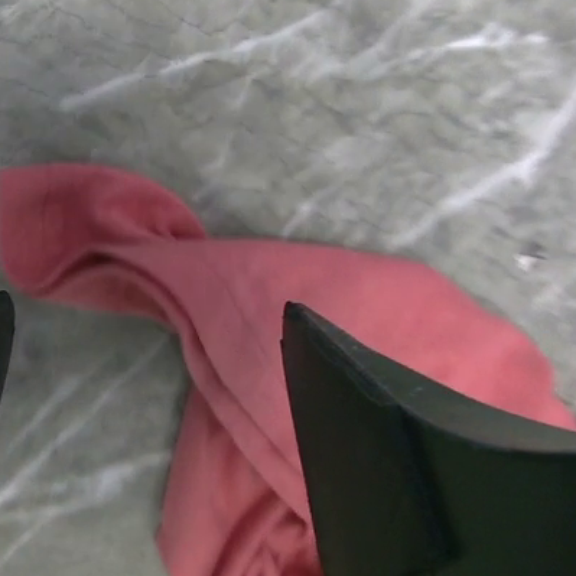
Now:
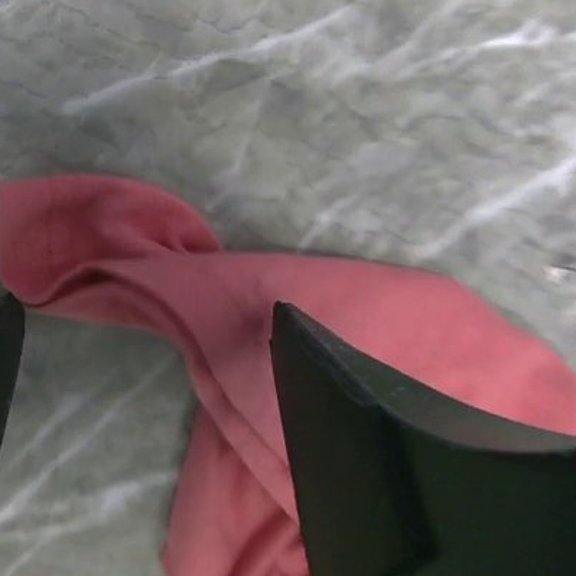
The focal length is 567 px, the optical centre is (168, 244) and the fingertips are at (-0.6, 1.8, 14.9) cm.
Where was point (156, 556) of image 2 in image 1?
[151, 537]
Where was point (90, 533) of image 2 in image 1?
[87, 513]
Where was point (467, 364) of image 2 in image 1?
[441, 345]
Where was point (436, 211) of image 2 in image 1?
[409, 201]
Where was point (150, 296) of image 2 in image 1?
[143, 279]
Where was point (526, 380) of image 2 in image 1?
[498, 362]
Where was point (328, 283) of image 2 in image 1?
[310, 269]
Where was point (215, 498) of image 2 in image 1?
[207, 479]
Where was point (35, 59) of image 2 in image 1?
[35, 59]
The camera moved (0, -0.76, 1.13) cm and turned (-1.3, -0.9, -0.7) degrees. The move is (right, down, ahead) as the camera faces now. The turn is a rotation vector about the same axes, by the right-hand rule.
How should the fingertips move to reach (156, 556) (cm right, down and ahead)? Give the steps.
Same point in image 1: (151, 537)
Lens distortion: small
With the camera's turn undone = (151, 537) rotated by (1.3, 0.9, 0.7) degrees = (157, 521)
Disparity in y = 521 - 556 = -35 px
Pixels from centre = 521 - 244 = 277 px
Depth = (focal length * move down - pixels from centre * move ahead) / disparity = (567 * (-0.76) - 277 * 1.13) / (-35) = (-430.92 - 313.01) / (-35) = -743.93 / (-35) = 21.3 cm
Right of the camera = (x - centre x) * depth / focal length = (156 - 168) * 21.3 / 567 = -0.5 cm
Down from the camera = (y - centre y) * depth / focal length = (556 - 244) * 21.3 / 567 = 11.7 cm
From the fingertips = (right, down, depth) - fingertips = (-0.5, 11.7, 21.3) - (-0.6, 1.8, 14.9) = (0.1, 9.9, 6.4) cm
Between the fingers? no
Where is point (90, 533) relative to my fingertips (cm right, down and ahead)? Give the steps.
Same point in image 1: (87, 513)
Lens distortion: small
With the camera's turn undone = (87, 513) rotated by (1.3, 0.9, 0.7) degrees = (94, 496)
Disparity in y = 496 - 533 = -37 px
Pixels from centre = 496 - 244 = 252 px
Depth = (focal length * move down - pixels from centre * move ahead) / disparity = (567 * (-0.76) - 252 * 1.13) / (-37) = (-430.92 - 284.76) / (-37) = -715.68 / (-37) = 19.3 cm
Right of the camera = (x - centre x) * depth / focal length = (90 - 168) * 19.3 / 567 = -2.7 cm
Down from the camera = (y - centre y) * depth / focal length = (533 - 244) * 19.3 / 567 = 9.8 cm
From the fingertips = (right, down, depth) - fingertips = (-2.7, 9.8, 19.3) - (-0.6, 1.8, 14.9) = (-2.1, 8.0, 4.4) cm
Between the fingers? no
